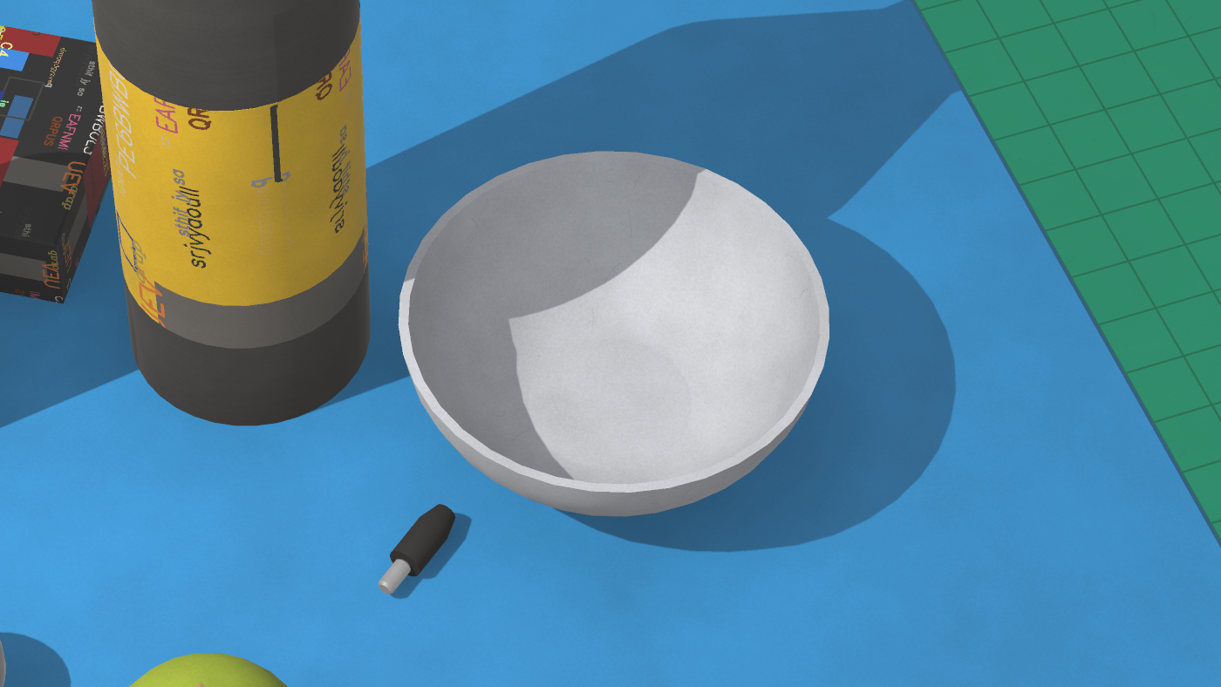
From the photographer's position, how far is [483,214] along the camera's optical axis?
3.971 feet

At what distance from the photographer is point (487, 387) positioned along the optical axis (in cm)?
121.0

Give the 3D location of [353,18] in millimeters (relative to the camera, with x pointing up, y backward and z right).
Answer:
(92, -1100, -73)

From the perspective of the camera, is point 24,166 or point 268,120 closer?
point 268,120

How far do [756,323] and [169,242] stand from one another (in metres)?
0.19

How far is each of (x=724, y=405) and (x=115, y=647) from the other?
8.01 inches

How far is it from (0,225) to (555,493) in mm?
205

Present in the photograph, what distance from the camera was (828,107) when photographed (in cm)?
129.4

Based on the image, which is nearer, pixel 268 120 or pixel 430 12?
pixel 268 120

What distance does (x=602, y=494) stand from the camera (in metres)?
1.14

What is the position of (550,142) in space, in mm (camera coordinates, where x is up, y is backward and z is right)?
(66, -1281, -20)

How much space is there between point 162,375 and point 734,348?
7.03 inches

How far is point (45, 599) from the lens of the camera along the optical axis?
1.17 m

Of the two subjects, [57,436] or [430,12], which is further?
[430,12]

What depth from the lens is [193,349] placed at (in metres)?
1.18

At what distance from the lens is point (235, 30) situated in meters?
1.06

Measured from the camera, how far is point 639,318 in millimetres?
1232

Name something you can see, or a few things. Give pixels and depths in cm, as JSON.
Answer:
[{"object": "plug", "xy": [418, 547], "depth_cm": 117.0}]
